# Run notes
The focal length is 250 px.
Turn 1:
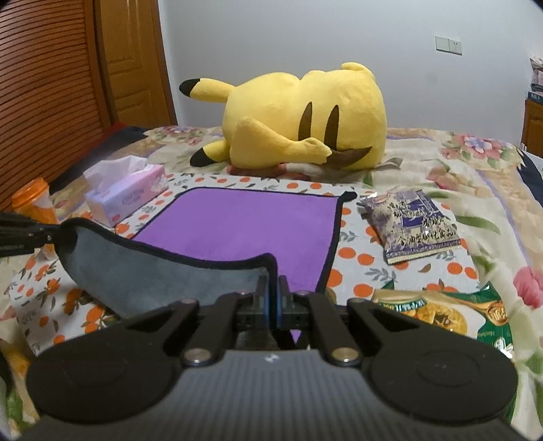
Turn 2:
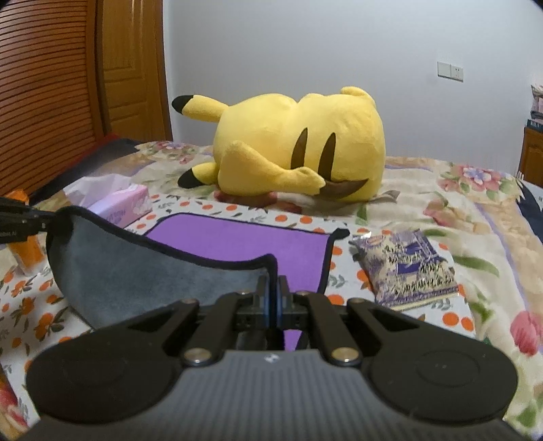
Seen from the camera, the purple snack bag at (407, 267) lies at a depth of 259 millimetres.
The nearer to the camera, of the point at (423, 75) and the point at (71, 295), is the point at (71, 295).
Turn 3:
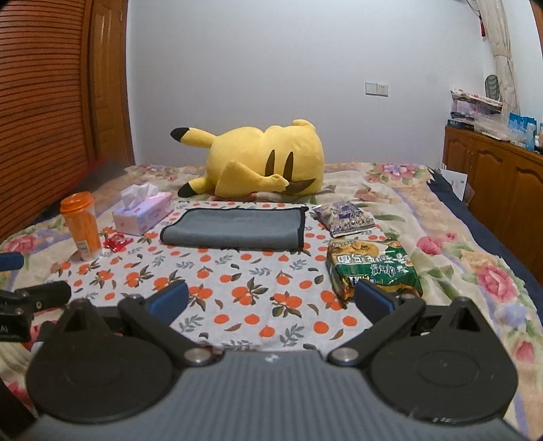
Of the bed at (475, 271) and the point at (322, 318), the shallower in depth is the point at (322, 318).
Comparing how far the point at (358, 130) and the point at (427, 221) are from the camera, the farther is the point at (358, 130).
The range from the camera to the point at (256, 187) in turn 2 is 478 millimetres.
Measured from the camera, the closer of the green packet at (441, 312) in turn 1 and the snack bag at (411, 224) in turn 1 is the green packet.
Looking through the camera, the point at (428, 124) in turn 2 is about 1198 millimetres away.
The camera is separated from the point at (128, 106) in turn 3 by 1742 millimetres.
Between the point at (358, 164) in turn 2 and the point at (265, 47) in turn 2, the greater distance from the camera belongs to the point at (265, 47) in turn 2.
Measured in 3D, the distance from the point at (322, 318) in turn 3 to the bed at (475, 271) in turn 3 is 385 millimetres.
